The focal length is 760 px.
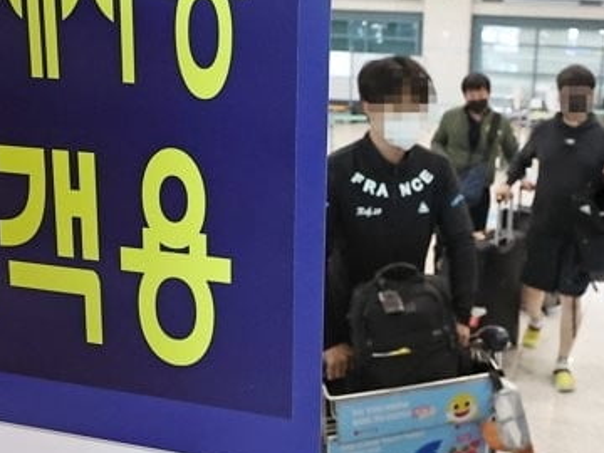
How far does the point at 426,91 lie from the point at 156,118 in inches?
66.7

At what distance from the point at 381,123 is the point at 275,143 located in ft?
5.71

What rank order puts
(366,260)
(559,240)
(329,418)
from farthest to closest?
(559,240), (366,260), (329,418)

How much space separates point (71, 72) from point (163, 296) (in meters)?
0.20

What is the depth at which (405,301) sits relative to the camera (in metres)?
2.11

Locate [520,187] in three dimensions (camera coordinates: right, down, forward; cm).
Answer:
(123, -22, 410)

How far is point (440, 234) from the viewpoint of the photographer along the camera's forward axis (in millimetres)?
2457

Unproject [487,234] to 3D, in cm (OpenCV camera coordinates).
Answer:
(98, 4, 389)

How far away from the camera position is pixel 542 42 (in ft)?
47.1

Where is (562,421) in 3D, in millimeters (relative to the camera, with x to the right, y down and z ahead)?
(1192, 893, 3263)

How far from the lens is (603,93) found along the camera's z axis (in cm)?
1429

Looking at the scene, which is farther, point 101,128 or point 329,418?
point 329,418

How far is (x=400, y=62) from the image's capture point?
2274mm

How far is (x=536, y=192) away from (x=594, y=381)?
3.45 ft

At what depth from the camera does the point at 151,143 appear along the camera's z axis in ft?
2.18

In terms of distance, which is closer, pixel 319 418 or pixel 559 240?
pixel 319 418

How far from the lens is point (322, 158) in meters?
0.58

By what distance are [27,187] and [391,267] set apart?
155cm

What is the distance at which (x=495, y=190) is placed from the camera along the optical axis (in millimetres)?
4134

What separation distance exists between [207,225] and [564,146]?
123 inches

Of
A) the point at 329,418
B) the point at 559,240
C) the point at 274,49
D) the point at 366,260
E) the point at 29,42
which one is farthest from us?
the point at 559,240

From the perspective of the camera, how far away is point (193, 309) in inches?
26.6

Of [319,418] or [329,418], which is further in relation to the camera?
[329,418]
